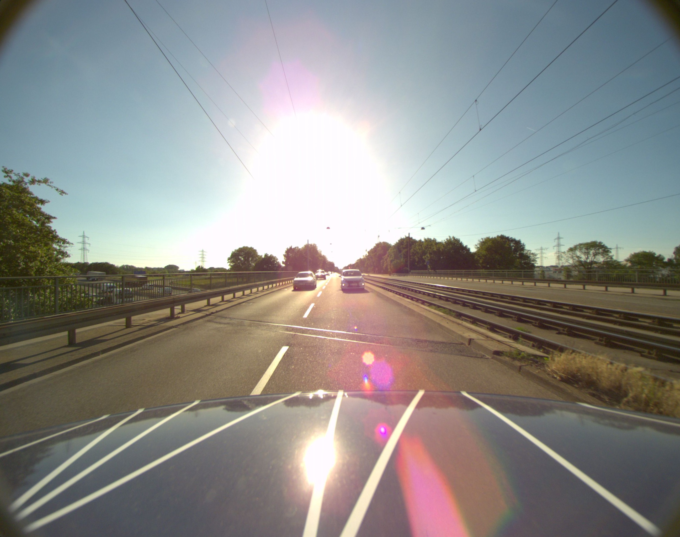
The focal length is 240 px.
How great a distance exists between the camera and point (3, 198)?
7.51 meters

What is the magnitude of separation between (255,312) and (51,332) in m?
5.58

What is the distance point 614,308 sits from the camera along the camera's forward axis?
903 centimetres

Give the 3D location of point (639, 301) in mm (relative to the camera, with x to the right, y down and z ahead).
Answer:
(14071, 1415, 11252)

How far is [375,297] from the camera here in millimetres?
12815

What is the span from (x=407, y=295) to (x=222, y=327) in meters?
9.85

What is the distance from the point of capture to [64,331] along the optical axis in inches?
181

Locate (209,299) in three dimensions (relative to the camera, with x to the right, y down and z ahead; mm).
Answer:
(-5416, 1138, 9781)

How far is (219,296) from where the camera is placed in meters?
10.6

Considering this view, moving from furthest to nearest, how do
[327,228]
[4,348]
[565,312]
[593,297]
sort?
[327,228] → [593,297] → [565,312] → [4,348]

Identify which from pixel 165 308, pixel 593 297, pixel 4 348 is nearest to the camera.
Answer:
pixel 4 348

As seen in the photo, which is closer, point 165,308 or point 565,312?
point 165,308

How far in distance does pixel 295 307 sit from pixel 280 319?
2.40m

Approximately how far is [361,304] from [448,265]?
47101mm

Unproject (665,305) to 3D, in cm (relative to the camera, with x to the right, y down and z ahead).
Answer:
(1350, 141, 993)

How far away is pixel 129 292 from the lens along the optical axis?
10.2 metres

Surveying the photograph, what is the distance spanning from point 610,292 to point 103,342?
2412 centimetres

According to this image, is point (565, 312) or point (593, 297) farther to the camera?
point (593, 297)

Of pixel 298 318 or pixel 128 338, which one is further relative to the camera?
pixel 298 318

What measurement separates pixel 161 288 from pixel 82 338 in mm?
6866

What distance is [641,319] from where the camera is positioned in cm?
629

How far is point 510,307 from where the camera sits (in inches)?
351

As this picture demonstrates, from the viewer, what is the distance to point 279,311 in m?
9.72
